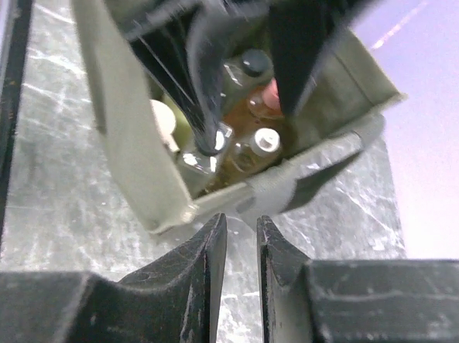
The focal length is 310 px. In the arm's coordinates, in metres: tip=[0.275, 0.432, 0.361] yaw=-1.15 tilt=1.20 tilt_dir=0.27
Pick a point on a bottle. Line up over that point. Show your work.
Bottle: at (258, 150)
Where the gripper would land: (165, 254)
Gap right in the picture ≈ 0.082 m
Gap up in the picture ≈ 0.119 m
Picture right, in the arm's axes = (cos(yaw), sin(yaw)) = (cos(-1.15), sin(-1.15)) = (0.408, -0.913)
Picture up, in the arm's axes = (-sin(yaw), cos(yaw)) = (0.913, 0.408)
Move = gap right · picture right + gap up · picture up = 0.082 · (0.408, -0.913) + 0.119 · (0.913, 0.408) = (0.142, -0.026) m
New position = tip + move = (0.275, 0.432) + (0.142, -0.026) = (0.417, 0.406) m
Distance to move = √(0.142² + (-0.026)²) = 0.144 m
Lined up already (within 0.02 m)? 0.144 ≥ 0.02, so no
